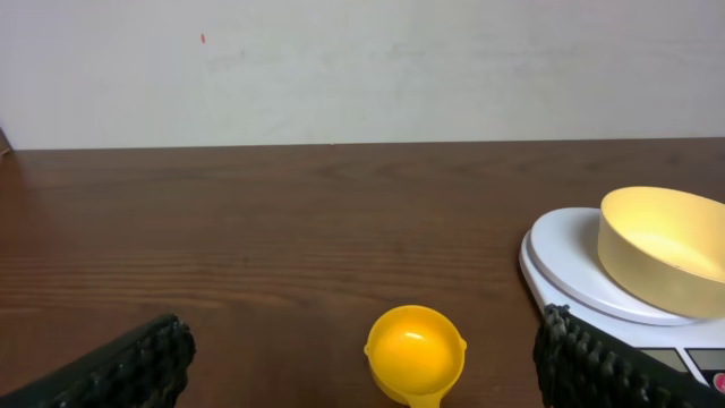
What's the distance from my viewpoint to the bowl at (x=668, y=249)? Roughly 303 millimeters.
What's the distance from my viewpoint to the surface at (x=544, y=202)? Roughly 455 millimeters.
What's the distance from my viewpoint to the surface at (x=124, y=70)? Roughly 541 millimeters.
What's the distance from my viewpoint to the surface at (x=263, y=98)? Roughly 569 millimeters.
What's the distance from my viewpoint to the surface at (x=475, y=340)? Roughly 284 millimeters.
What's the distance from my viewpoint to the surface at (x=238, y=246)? Roughly 385 millimeters.
